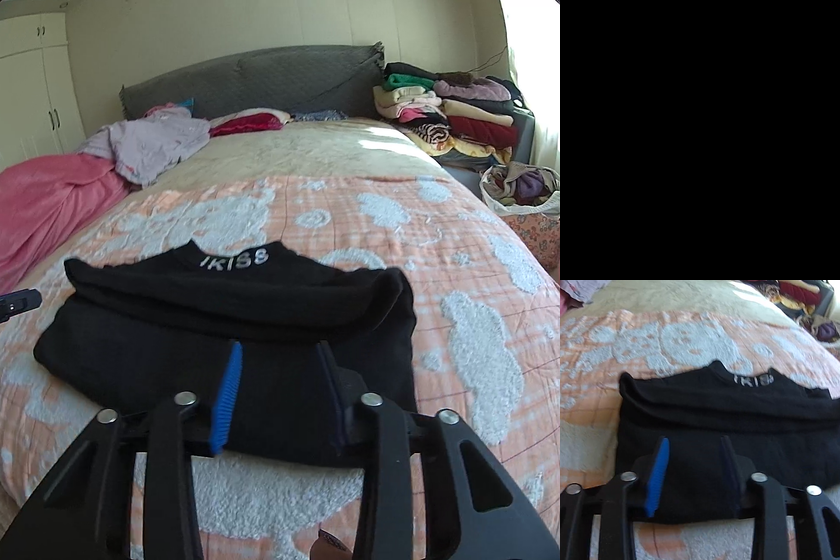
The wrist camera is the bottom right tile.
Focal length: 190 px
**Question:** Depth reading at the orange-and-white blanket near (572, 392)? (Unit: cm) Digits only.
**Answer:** 24.7

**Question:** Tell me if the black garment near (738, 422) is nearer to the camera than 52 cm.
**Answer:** yes

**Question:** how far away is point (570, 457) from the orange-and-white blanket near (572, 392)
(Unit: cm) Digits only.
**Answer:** 11.6

